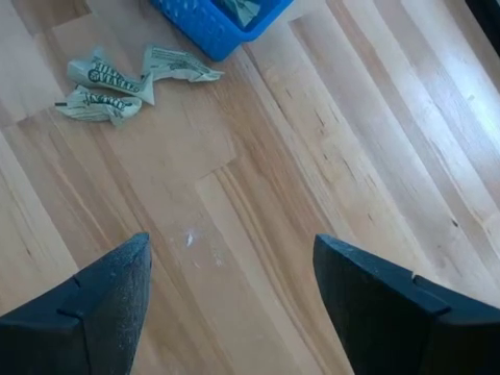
Question: How far vertically does the blue basket at [196, 16] sit from the gripper's forward line, in the gripper's own frame in centimetres? Digits only. Count up as positive.
Answer: 8.4

Question: How far vertically does the pale green packet at [166, 64] sit from the gripper's forward line, in the gripper's own frame in centimetres? Digits only. Use signs: + is up.
Answer: 5.4

Question: Determine if the end effector, advanced 30 cm along its pointing direction, would still be short of the pale green packet at [166, 64].
Answer: No.

Question: How far should I advance the hand so its fingertips are level with the blue basket at [196, 16] in centimetres? Digits only.
Answer: 15.0

